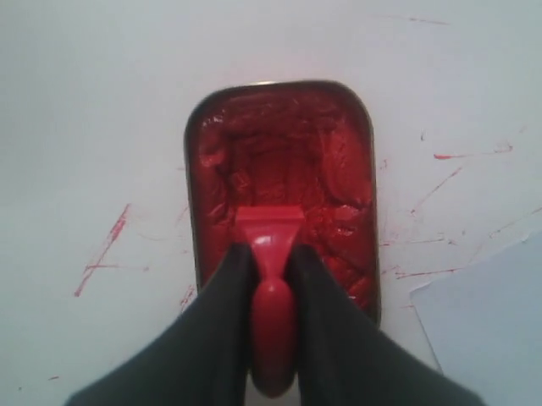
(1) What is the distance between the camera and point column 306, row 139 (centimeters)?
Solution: It's 18.5 cm away.
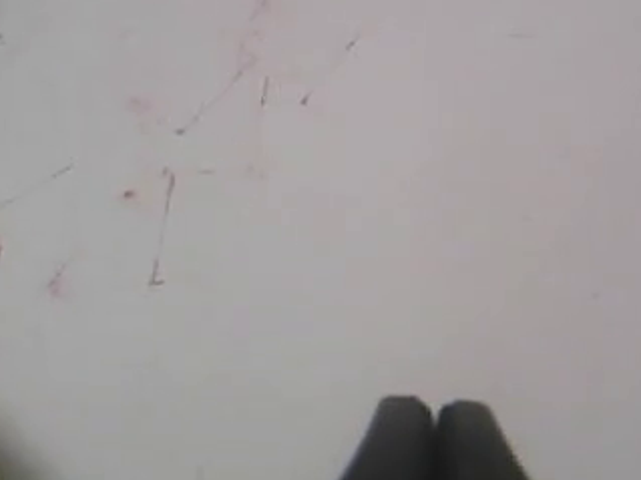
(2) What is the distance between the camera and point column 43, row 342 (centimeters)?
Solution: It's 32.9 cm away.
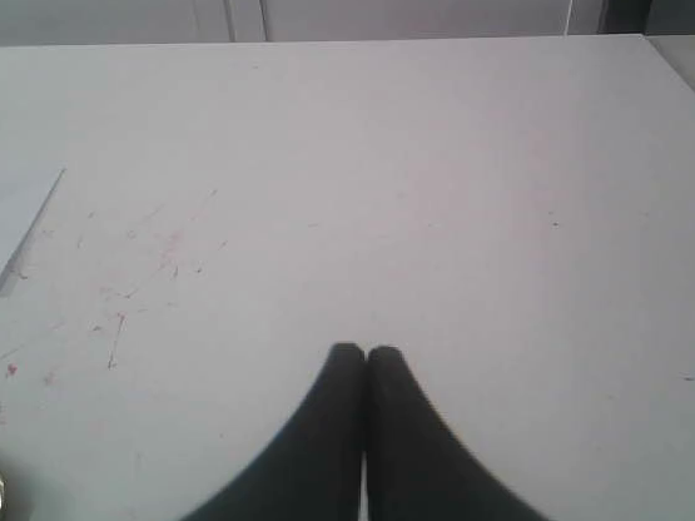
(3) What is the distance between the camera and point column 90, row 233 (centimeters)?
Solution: It's 43.0 cm away.
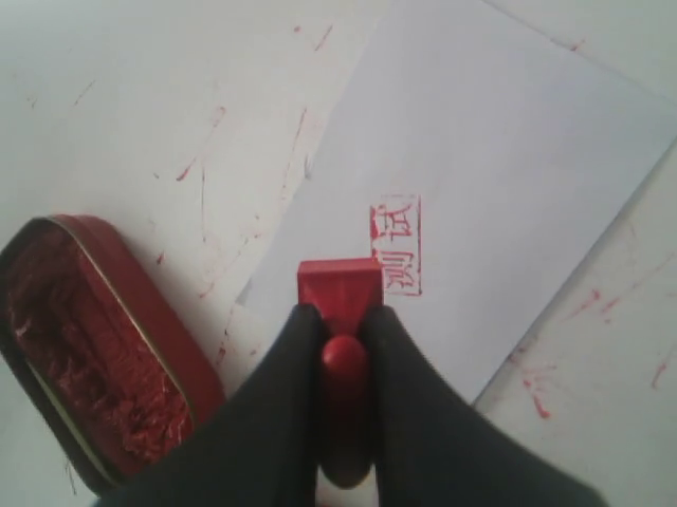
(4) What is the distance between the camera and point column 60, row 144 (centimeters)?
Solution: It's 25.8 cm away.
